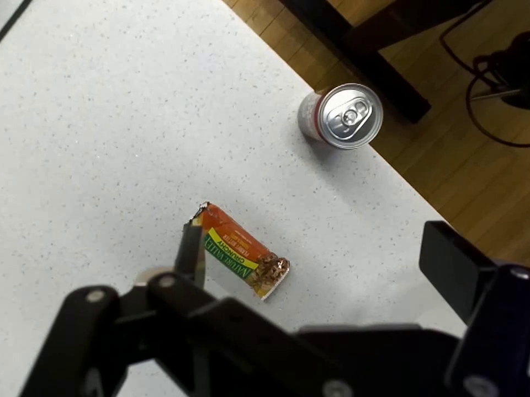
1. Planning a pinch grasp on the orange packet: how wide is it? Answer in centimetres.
4.3 cm
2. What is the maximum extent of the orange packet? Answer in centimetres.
12.1 cm
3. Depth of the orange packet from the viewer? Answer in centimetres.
43.6 cm
